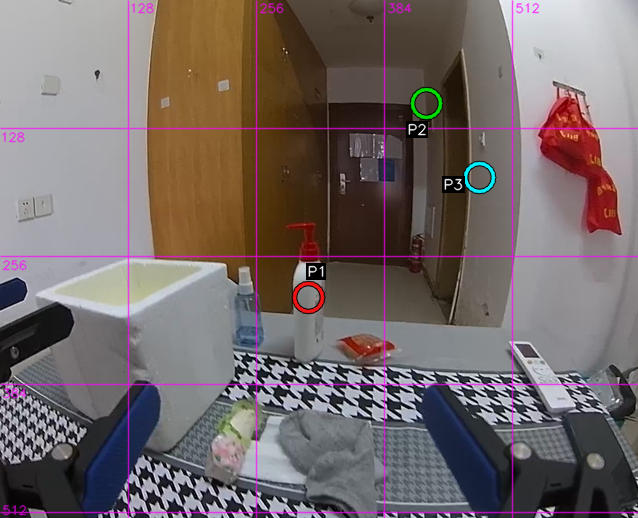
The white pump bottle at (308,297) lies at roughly 0.426 m from the camera.
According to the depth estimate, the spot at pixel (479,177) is 1.707 m from the camera.
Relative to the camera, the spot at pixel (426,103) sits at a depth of 3.288 m.
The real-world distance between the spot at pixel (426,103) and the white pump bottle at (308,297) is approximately 3.693 m.
